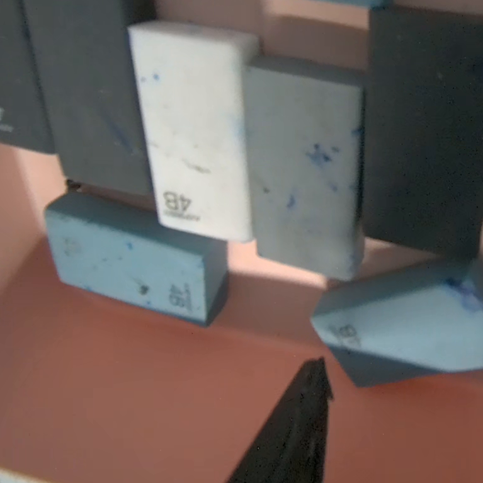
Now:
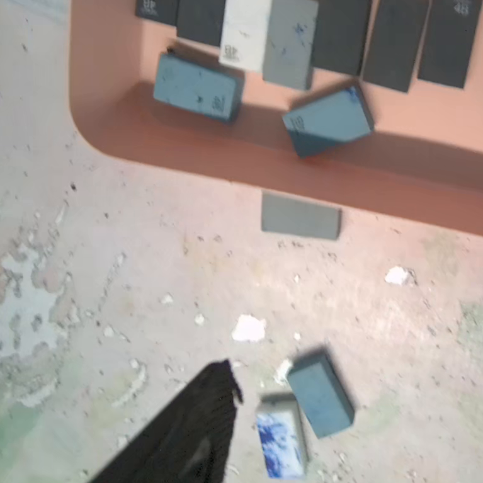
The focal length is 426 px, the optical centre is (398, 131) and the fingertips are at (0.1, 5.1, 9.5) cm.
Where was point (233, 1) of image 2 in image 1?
[154, 96]
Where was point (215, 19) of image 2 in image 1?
[128, 138]
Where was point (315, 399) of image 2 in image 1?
out of view
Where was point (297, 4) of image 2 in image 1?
[304, 96]
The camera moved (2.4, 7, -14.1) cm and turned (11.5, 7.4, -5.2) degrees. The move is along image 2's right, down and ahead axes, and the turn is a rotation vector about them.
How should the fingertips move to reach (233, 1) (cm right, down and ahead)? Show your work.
Same point in image 1: (154, 96)
Lens distortion: small
Without the rotation = (154, 96) rotated by (-11.5, -7.4, 5.2) degrees = (76, 156)
Disparity in x = 76 − 233 = -157 px
Pixels from centre = 76 − 398 = -322 px
Depth = (focal length × move right − pixels from centre × move ahead) / disparity = (426 × 2.4 − (-322) × (-14.1)) / (-157) = (1022.4 − 4540.2) / (-157) = -3517.8 / (-157) = 22.4 cm
Right of the camera ≈ -8.7 cm
Down from the camera ≈ -6.4 cm
Offset = (right, down, depth) − fingertips = (-8.7, -6.4, 22.4) − (0.1, 5.1, 9.5) = (-8.8, -11.5, 12.9) cm
Between the fingers? no
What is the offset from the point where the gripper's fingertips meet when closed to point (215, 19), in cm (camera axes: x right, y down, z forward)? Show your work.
Same point in image 1: (128, 138)
Lens distortion: small
Without the rotation = (128, 138) rotated by (-11.5, -7.4, 5.2) degrees = (34, 200)
Disparity in x = 34 − 215 = -181 px
Pixels from centre = 34 − 398 = -364 px
Depth = (focal length × move right − pixels from centre × move ahead) / disparity = (426 × 2.4 − (-364) × (-14.1)) / (-181) = (1022.4 − 5132.4) / (-181) = -4110 / (-181) = 22.7 cm
Right of the camera ≈ -9.8 cm
Down from the camera ≈ -5.6 cm
Offset = (right, down, depth) − fingertips = (-9.8, -5.6, 22.7) − (0.1, 5.1, 9.5) = (-9.9, -10.7, 13.2) cm
Between the fingers? no
